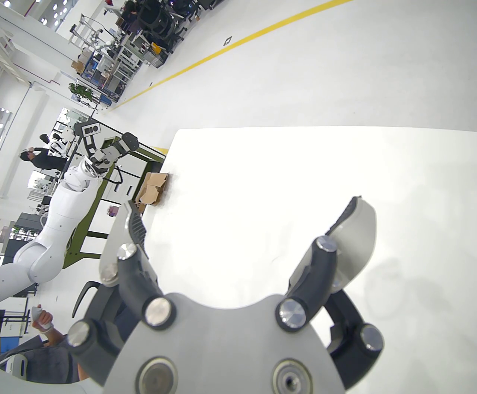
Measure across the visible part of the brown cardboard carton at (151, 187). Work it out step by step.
True span ≈ 14.4 cm
Opposite edges: (146, 204), (156, 172)
Span in the image = √((156 - 146)² + (204 - 172)²) = 34 px
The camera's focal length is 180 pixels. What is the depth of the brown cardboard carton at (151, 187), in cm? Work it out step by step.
Distance = focal length × true span / span in the image = 180 × 14.4 / 34 = 76.2 cm
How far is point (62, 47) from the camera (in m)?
4.067
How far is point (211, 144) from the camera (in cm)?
62.4
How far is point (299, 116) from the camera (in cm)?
117.7
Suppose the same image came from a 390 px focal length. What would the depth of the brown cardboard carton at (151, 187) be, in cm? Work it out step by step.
Distance = focal length × true span / span in the image = 390 × 14.4 / 34 = 165.2 cm
